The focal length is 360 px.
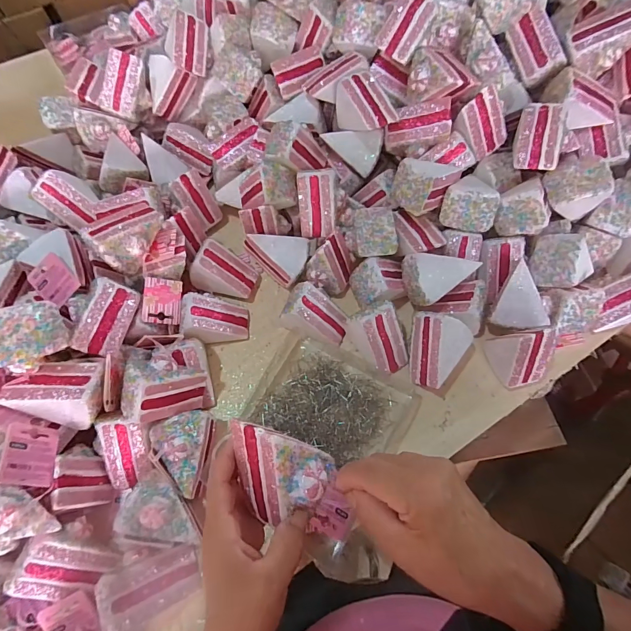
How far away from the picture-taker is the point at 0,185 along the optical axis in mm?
546

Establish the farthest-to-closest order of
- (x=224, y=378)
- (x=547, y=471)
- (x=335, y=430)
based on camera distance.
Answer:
(x=547, y=471) → (x=224, y=378) → (x=335, y=430)

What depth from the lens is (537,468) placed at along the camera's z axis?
3.206 ft

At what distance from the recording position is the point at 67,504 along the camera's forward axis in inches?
14.62

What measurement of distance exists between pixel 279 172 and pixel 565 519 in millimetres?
1013

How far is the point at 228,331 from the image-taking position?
501 millimetres

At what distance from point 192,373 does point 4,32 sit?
8.158ft

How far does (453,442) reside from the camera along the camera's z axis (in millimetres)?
455

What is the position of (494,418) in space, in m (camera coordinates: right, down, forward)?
(0.233, 0.135, 0.474)

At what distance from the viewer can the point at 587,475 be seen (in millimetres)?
840

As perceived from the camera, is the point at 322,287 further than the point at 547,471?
No

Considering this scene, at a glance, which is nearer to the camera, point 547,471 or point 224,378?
point 224,378

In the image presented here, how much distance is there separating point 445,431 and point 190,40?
69.1 centimetres

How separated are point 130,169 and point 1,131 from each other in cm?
45.7

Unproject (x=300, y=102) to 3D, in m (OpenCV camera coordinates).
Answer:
(-0.023, -0.331, 0.565)

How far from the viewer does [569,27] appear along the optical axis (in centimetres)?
53.0

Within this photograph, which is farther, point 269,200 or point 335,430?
point 269,200

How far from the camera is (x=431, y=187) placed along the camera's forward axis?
460mm

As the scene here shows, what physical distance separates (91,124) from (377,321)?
578 mm

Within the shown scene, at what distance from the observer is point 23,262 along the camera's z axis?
460mm

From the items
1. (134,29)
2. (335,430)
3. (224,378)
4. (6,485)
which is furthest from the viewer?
(134,29)

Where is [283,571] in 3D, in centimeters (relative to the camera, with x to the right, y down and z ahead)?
(-2.1, 16.8, 23.9)

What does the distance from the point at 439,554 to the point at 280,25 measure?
720 mm
